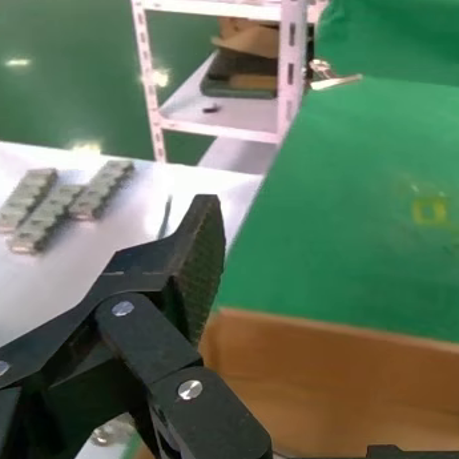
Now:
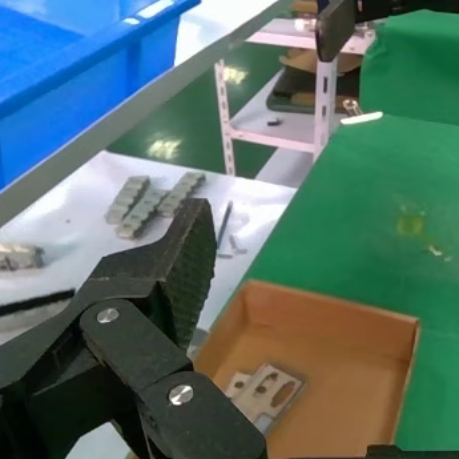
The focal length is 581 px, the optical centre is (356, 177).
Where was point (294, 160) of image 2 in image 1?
[240, 150]
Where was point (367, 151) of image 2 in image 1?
[352, 119]
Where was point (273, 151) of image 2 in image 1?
[211, 141]
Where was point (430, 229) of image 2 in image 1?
[457, 215]
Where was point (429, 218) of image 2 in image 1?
[452, 201]
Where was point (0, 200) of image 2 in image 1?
out of view
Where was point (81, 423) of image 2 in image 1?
on the gripper
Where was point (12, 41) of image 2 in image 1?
out of view
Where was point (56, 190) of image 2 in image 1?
out of view
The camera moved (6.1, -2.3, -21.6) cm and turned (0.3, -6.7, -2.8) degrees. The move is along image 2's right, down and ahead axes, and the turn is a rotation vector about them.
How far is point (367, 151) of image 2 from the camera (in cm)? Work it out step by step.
Match in image 1: (352, 119)
Lens distortion: small
Corrected for the turn = (352, 119) rotated by (-0.3, 6.7, 2.8) degrees = (423, 123)
Parallax in x = 423 - 367 = 56 px
Pixels from centre = 423 - 356 = 67 px
Depth = (focal length × move right - pixels from centre × move ahead) / parallax = (581 × 6.1 - 67 × (-21.6)) / 56 = (3544.1 - (-1447.2)) / 56 = 4991.3 / 56 = 89.1 cm
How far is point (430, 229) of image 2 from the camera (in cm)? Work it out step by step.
Match in image 1: (457, 215)
Lens distortion: small
Corrected for the turn = (457, 215) rotated by (-0.3, 6.7, 2.8) degrees = (527, 226)
Parallax in x = 527 - 430 = 97 px
Pixels from centre = 527 - 356 = 171 px
Depth = (focal length × move right - pixels from centre × move ahead) / parallax = (581 × 6.1 - 171 × (-21.6)) / 97 = (3544.1 - (-3693.6)) / 97 = 7237.7 / 97 = 74.6 cm
